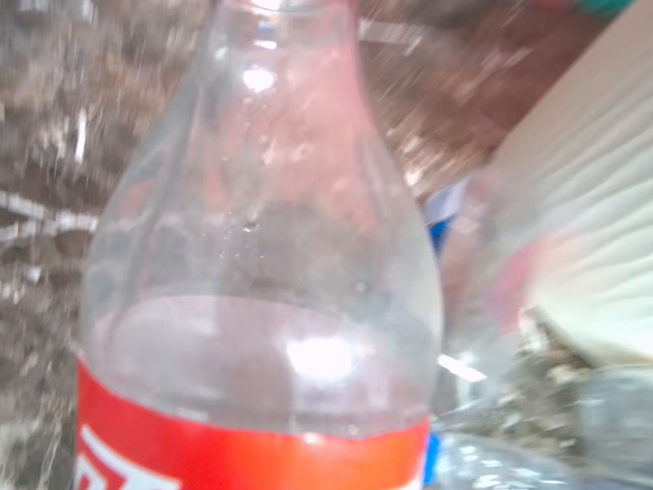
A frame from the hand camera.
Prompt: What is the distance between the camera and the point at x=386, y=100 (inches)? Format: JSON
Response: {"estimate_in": 14.7}

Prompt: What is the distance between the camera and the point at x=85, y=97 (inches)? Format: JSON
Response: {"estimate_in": 11.1}

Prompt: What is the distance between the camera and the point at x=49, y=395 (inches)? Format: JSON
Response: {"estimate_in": 8.0}

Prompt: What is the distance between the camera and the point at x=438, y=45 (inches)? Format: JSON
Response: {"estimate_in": 16.6}

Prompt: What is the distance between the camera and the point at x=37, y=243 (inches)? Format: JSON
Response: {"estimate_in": 9.1}

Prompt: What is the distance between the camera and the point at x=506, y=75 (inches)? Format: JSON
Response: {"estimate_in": 16.9}

